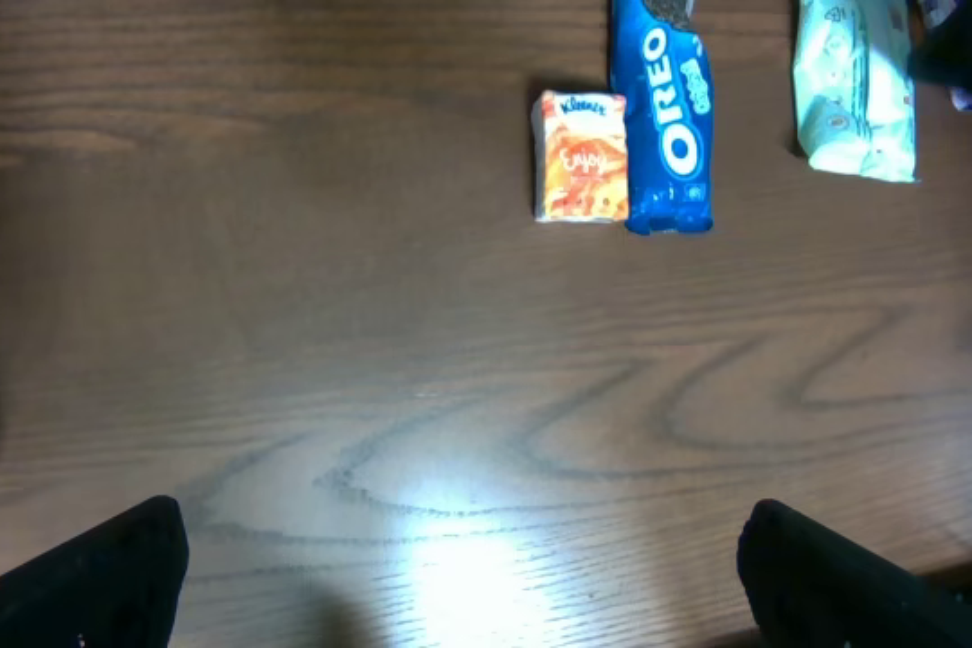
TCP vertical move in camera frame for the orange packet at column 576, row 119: Up.
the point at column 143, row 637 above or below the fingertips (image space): Below.
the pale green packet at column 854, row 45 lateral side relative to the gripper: Right.
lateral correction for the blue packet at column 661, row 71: Right: 12 cm.
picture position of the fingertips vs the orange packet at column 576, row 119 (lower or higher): Lower.
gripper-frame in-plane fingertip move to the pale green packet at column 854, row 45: Right: 26 cm, then up: 7 cm.
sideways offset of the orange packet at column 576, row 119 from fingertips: Right: 7 cm.
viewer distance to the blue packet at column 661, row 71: 34 cm.
